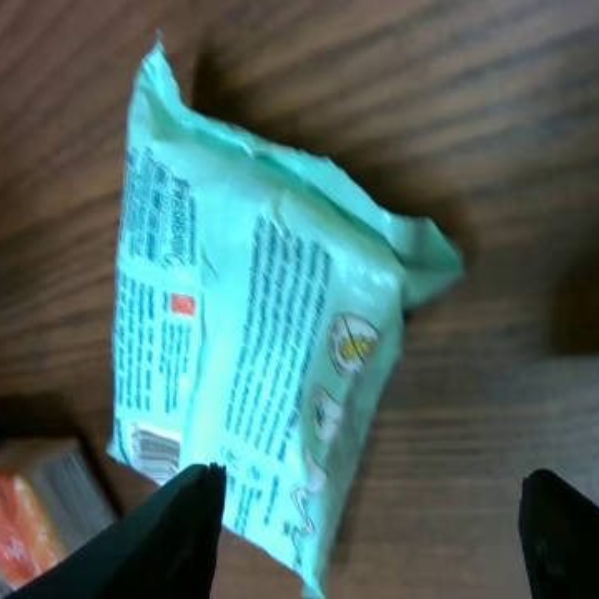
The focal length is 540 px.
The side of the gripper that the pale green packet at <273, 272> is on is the left.
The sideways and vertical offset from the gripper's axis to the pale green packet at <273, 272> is 1.9 cm to the left and 3.2 cm up.
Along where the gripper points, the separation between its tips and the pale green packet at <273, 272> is 2.5 cm.
